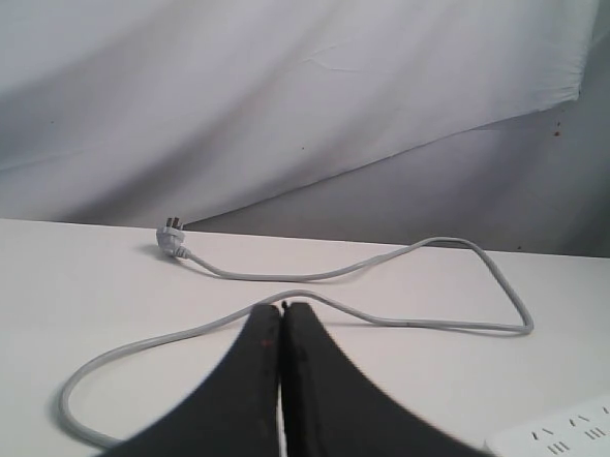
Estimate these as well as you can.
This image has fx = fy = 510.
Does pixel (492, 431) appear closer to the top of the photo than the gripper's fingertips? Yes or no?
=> No.
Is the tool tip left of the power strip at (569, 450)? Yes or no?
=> Yes.
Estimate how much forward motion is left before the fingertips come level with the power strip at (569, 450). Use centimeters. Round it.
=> 19
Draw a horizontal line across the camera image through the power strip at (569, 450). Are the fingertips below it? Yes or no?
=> No.
